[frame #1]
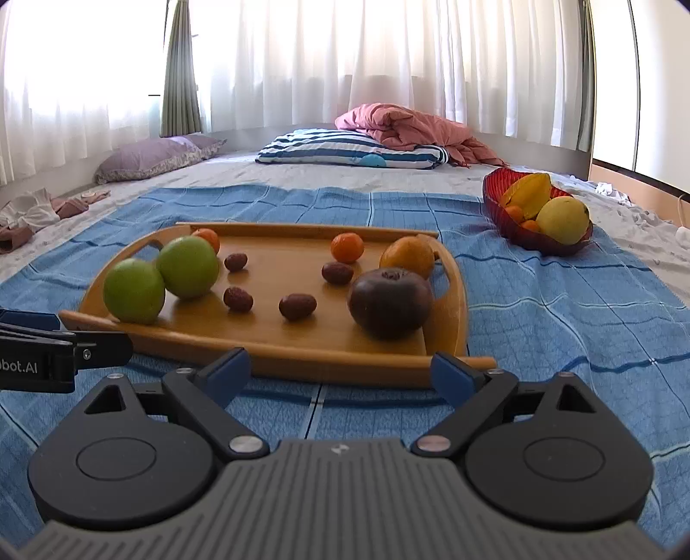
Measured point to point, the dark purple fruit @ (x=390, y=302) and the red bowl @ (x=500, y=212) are 0.334 metres apart.
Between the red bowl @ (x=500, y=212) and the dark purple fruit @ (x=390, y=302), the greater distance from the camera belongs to the red bowl.
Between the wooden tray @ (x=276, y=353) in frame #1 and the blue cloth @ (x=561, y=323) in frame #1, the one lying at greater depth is the blue cloth.
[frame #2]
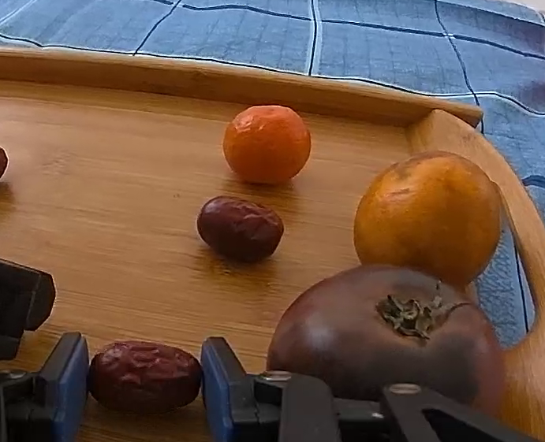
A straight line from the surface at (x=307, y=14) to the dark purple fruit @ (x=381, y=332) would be 0.357 metres long.
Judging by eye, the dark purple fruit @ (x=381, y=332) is 0.138 metres from the camera.
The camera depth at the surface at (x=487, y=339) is 0.141 metres.
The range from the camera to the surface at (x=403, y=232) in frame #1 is 0.410 metres.
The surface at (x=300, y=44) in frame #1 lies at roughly 1.363 metres from the camera.
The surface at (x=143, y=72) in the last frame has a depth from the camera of 0.303 metres.
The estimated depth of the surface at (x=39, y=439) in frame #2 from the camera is 0.088 metres.
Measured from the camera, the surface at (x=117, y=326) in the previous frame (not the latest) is 0.214 metres away.
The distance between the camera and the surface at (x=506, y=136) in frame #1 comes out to 1.435 metres.
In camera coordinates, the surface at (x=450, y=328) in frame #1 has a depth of 0.225 metres.
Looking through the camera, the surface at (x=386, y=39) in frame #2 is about 0.422 metres away.
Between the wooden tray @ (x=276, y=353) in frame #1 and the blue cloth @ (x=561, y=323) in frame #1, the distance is 0.251 metres.
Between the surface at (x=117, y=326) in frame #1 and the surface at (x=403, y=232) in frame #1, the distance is 0.342 metres.
